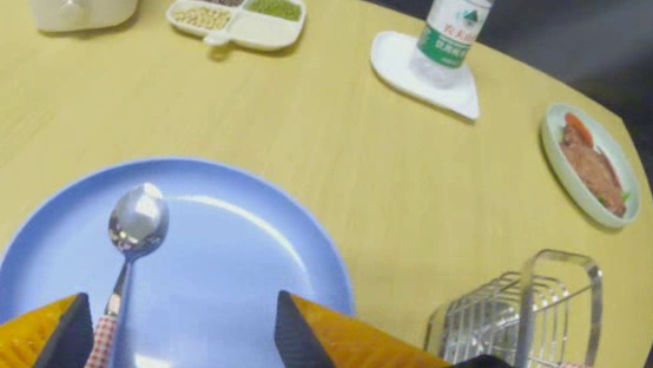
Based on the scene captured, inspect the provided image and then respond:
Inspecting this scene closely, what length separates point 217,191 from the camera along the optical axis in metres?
0.261

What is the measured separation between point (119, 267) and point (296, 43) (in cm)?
34.5

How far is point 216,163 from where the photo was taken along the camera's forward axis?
10.06 inches

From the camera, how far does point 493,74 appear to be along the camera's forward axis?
0.507 m

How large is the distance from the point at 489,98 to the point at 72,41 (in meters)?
0.517

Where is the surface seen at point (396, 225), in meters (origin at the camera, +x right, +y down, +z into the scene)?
(0.057, 0.038, 0.304)

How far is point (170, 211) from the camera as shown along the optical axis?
24.6 centimetres

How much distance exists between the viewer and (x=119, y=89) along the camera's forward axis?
0.311 meters

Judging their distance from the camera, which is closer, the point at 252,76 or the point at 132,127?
the point at 132,127

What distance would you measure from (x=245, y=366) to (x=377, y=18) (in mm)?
531

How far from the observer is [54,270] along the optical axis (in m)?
0.192

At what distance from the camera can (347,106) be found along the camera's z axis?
37.6 centimetres

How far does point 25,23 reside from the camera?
337mm

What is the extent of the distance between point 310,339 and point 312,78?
0.327m

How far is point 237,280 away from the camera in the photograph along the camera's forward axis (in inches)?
9.24

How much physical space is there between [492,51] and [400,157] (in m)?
0.369

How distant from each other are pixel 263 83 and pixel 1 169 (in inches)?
10.26

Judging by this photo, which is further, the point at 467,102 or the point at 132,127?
the point at 467,102

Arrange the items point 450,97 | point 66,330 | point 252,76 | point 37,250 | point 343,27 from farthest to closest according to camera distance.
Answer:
1. point 343,27
2. point 450,97
3. point 252,76
4. point 37,250
5. point 66,330

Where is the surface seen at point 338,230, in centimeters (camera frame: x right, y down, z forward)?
(1.0, 3.9, 28.8)

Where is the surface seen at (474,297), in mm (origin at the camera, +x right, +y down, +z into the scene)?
(107, 88, 242)

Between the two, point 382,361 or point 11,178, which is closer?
point 382,361

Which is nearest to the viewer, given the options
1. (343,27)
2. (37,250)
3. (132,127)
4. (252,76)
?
(37,250)
